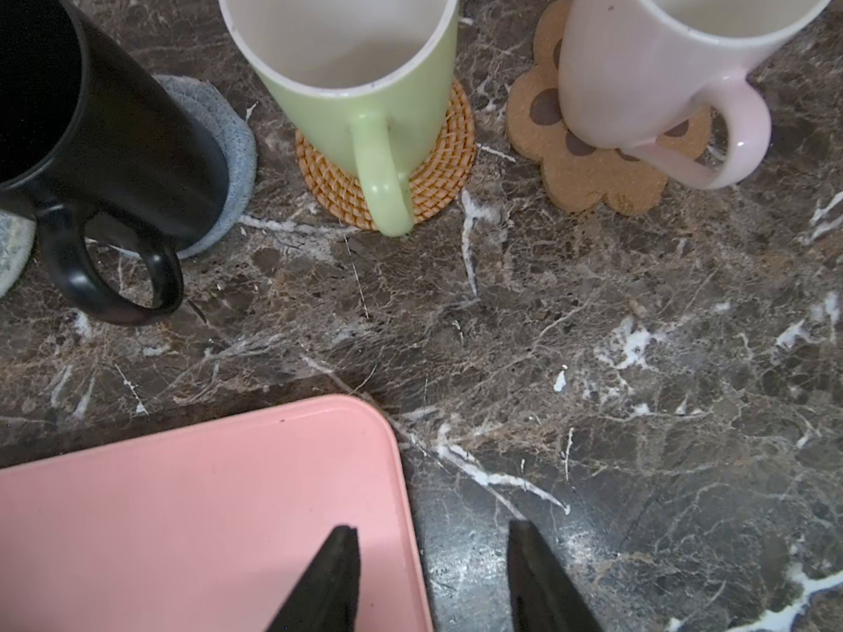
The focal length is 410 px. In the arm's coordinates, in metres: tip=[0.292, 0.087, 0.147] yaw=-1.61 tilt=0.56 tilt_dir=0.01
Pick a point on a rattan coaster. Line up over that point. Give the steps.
Rattan coaster: at (441, 175)
Going straight down, the gripper lands at: (441, 434)
Offset right in the picture ≈ -0.001 m
Offset up in the picture ≈ 0.140 m
Picture right, in the arm's axes = (cos(yaw), sin(yaw)) = (cos(-1.61), sin(-1.61)) = (-0.039, -0.999)
Picture up, in the arm's axes = (-sin(yaw), cos(yaw)) = (0.999, -0.039)
Move = offset right × picture right + offset up × picture up = -0.001 × (-0.039, -0.999) + 0.140 × (0.999, -0.039) = (0.140, -0.004) m
Goal = tip + move = (0.292, 0.087) + (0.140, -0.004) = (0.432, 0.083) m
Distance to move = √(0.140² + (-0.004)²) = 0.140 m
Lined up before moving (within 0.02 m)? 0.140 ≥ 0.02, so no
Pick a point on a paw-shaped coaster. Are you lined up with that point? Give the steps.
Paw-shaped coaster: at (585, 172)
Going straight down, the gripper lands at: (441, 434)
Offset right in the picture ≈ 0.083 m
Offset up in the picture ≈ 0.141 m
Picture right, in the arm's axes = (cos(yaw), sin(yaw)) = (cos(-1.61), sin(-1.61)) = (-0.039, -0.999)
Picture up, in the arm's axes = (-sin(yaw), cos(yaw)) = (0.999, -0.039)
Move = offset right × picture right + offset up × picture up = 0.083 × (-0.039, -0.999) + 0.141 × (0.999, -0.039) = (0.138, -0.088) m
Goal = tip + move = (0.292, 0.087) + (0.138, -0.088) = (0.430, -0.001) m
Distance to move = √(0.138² + (-0.088)²) = 0.164 m
Lined up (within 0.02 m)? 0.164 ≥ 0.02, so no
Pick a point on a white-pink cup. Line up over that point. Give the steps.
White-pink cup: at (673, 22)
Going straight down, the gripper lands at: (441, 434)
Offset right in the picture ≈ 0.075 m
Offset up in the picture ≈ 0.144 m
Picture right, in the arm's axes = (cos(yaw), sin(yaw)) = (cos(-1.61), sin(-1.61)) = (-0.039, -0.999)
Picture up, in the arm's axes = (-sin(yaw), cos(yaw)) = (0.999, -0.039)
Move = offset right × picture right + offset up × picture up = 0.075 × (-0.039, -0.999) + 0.144 × (0.999, -0.039) = (0.141, -0.081) m
Goal = tip + move = (0.292, 0.087) + (0.141, -0.081) = (0.433, 0.006) m
Distance to move = √(0.141² + (-0.081)²) = 0.163 m
Lined up before moving (within 0.02 m)? 0.163 ≥ 0.02, so no
